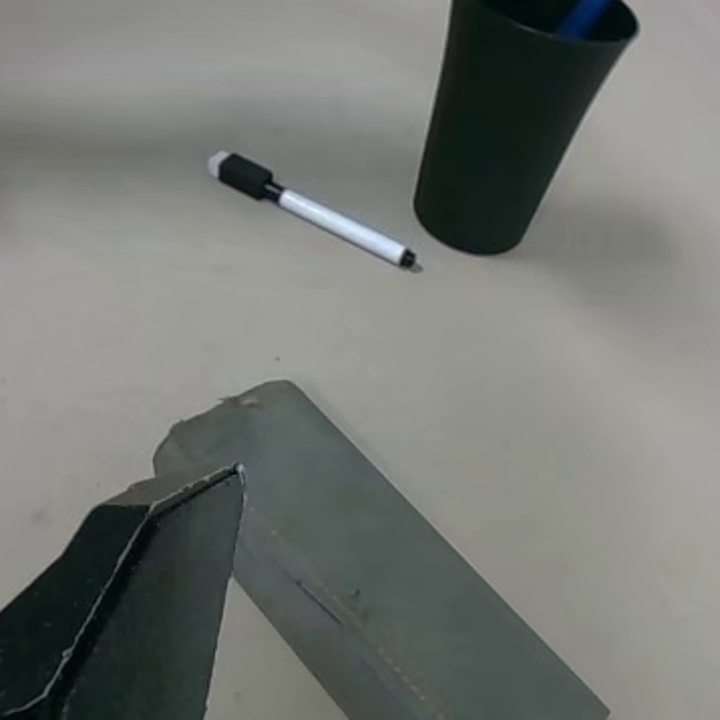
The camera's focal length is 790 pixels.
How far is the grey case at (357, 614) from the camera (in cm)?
22.9
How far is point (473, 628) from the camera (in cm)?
22.4
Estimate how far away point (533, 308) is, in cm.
36.4
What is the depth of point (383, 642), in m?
0.214
